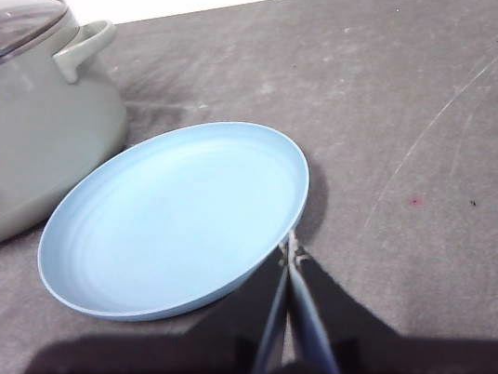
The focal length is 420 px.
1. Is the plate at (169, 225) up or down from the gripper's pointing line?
down
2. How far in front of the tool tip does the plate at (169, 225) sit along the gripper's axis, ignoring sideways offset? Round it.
around 16 cm
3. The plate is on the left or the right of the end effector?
left
